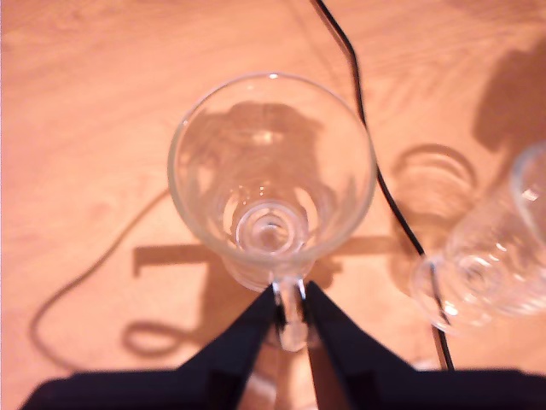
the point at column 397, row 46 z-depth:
13.0 in
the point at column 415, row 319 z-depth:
11.4 in
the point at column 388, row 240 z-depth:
11.8 in
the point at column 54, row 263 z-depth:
11.0 in
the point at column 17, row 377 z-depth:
10.4 in
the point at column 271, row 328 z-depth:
4.1 in
